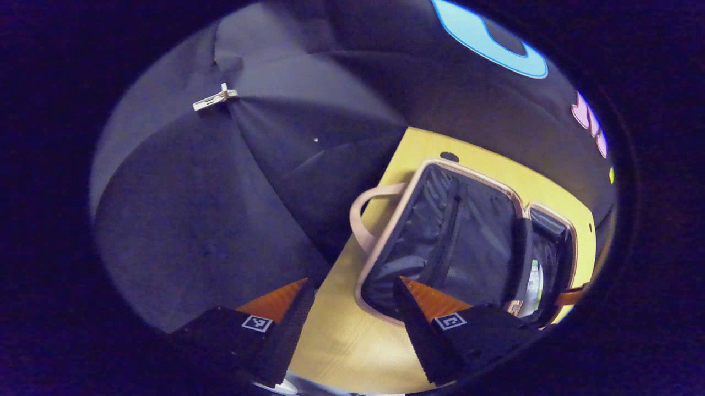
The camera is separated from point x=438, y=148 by 0.409m.
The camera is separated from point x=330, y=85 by 0.335m.
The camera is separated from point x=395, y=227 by 0.224m.
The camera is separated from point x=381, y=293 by 0.184m.
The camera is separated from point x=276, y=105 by 0.326m.
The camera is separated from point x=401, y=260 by 0.204m.
